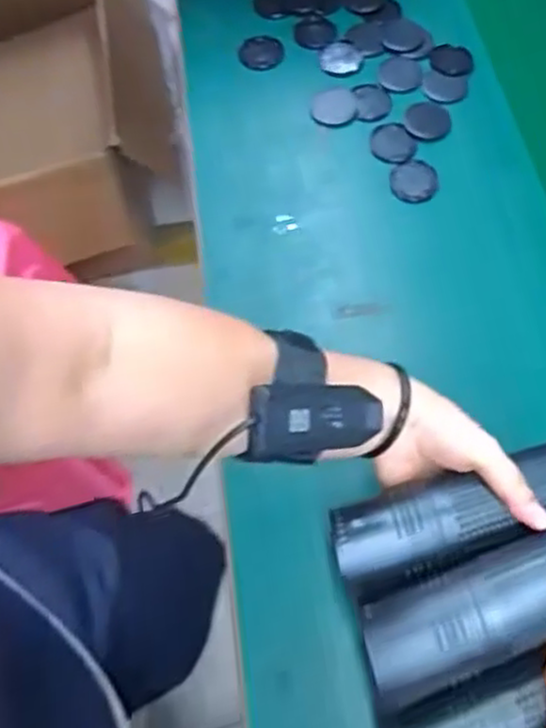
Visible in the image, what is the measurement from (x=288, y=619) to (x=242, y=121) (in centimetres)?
46.0

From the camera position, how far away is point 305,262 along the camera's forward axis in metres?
0.68

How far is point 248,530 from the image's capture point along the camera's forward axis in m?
0.60

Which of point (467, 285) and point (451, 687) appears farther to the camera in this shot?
point (467, 285)

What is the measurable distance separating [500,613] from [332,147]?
465 millimetres

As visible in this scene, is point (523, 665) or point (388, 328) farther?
point (388, 328)

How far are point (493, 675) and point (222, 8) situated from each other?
726mm

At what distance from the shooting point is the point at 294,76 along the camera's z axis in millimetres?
761

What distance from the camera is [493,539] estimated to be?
0.47 metres

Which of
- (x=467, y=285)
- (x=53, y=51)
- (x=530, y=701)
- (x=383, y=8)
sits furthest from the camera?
(x=53, y=51)

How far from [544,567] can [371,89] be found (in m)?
0.52

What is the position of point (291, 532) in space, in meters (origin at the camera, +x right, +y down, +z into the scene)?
(0.020, 0.118, 0.590)

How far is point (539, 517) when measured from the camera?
1.474ft

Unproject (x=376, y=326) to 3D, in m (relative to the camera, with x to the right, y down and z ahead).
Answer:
(0.095, -0.036, 0.653)

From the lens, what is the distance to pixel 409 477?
495 millimetres

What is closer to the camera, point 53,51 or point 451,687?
point 451,687

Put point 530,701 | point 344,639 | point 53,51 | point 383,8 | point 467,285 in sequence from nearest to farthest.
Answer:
point 530,701
point 344,639
point 467,285
point 383,8
point 53,51

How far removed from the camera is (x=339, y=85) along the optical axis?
0.75 meters

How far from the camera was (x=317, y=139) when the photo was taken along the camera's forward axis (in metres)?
0.72

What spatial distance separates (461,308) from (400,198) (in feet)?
0.43

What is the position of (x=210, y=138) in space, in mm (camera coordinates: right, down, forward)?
(-65, -234, 735)

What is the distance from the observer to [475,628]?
442 mm

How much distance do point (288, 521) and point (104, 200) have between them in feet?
2.75
